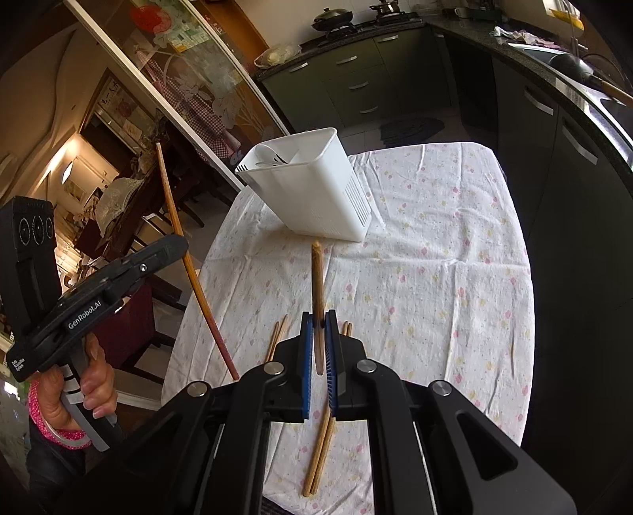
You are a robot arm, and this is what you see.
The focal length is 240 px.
A string stretched from the surface at <150, 350> to the surface at <223, 121> would measure one thousand eight hundred sixty-seven millimetres.
Between the surface at <173, 73> and the surface at <491, 158>, the greater distance from the camera belongs to the surface at <173, 73>.
The distance between the camera and the surface at <150, 350> comes out to one thousand six hundred fifty-six millimetres.
In camera coordinates, the surface at <223, 121> has a depth of one thousand one hundred sixty-nine millimetres.
The camera is separated from the surface at <447, 189> by three hundred twenty-two millimetres.
Of the pair the surface at <203, 332> and the surface at <337, 223>, the one farther out is the surface at <203, 332>.
